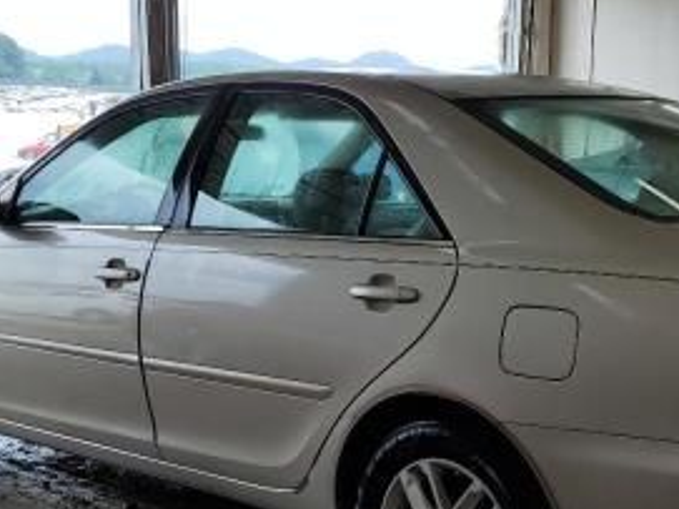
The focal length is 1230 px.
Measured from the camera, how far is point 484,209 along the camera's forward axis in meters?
2.99

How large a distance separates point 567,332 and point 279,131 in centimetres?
131

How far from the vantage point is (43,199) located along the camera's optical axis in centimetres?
442

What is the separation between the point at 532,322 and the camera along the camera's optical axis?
278 cm

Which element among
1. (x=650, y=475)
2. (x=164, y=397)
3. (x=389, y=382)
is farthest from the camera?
(x=164, y=397)

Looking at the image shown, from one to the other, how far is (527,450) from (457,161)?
78 cm

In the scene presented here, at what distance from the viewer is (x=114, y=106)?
14.0 feet

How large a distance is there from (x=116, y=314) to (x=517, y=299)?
1.53 meters

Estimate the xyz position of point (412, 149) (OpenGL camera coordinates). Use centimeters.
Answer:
(19, 27, -324)

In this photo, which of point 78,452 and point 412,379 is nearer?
point 412,379

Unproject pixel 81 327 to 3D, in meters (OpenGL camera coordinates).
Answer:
(-0.83, -0.24, -4.02)

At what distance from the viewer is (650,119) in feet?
11.9

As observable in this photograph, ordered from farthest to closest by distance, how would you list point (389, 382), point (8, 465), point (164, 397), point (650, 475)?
point (8, 465)
point (164, 397)
point (389, 382)
point (650, 475)

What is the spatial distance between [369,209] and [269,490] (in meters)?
0.86

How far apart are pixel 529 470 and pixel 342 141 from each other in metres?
1.15

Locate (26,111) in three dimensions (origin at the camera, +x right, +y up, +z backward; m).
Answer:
(-3.76, 1.69, -15.43)

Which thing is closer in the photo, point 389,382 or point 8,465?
point 389,382

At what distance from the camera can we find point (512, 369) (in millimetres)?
2795

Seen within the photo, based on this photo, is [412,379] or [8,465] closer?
[412,379]

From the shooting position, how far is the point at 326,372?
10.6 ft

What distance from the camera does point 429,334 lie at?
2.98 meters

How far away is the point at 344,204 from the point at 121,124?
1.20 meters

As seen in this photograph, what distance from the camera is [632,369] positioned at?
2.59m
